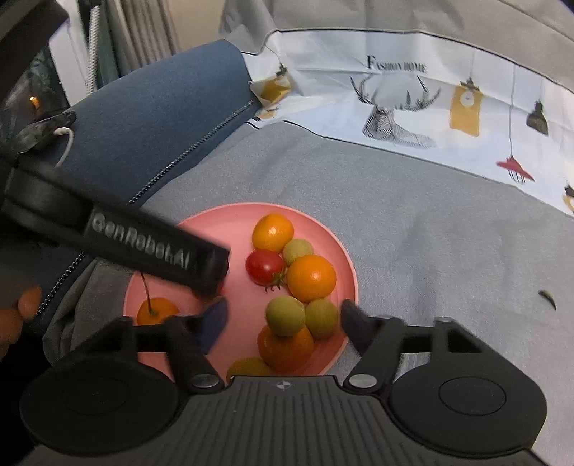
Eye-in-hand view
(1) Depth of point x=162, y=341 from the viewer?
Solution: about 8 cm
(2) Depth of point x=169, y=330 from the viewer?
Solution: about 8 cm
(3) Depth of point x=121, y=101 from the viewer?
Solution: about 26 cm
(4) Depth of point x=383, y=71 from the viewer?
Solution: about 41 cm
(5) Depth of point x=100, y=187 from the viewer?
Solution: about 24 cm
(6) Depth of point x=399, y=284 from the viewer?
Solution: about 22 cm
